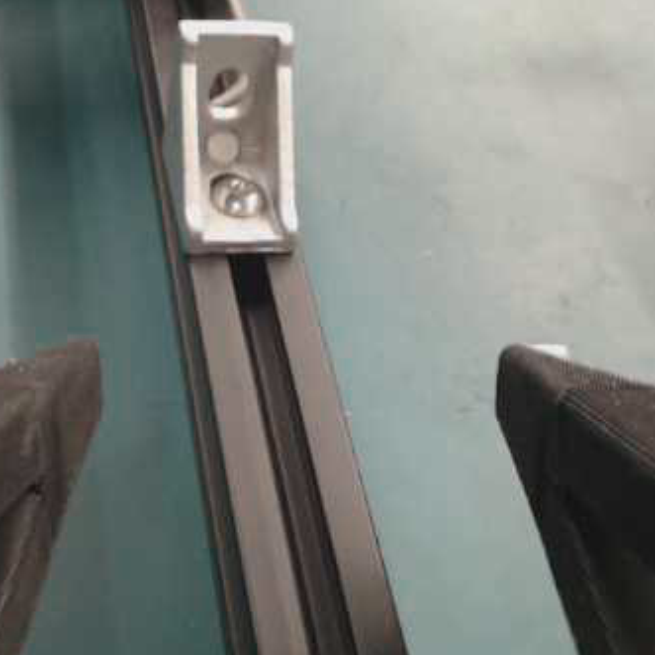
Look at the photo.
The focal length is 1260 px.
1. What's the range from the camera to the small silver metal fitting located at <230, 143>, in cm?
Roughly 21.7 cm.
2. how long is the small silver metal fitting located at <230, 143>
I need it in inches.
Best guess, 1.5 in.
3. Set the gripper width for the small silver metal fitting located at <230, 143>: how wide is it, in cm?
Maybe 2.0 cm.
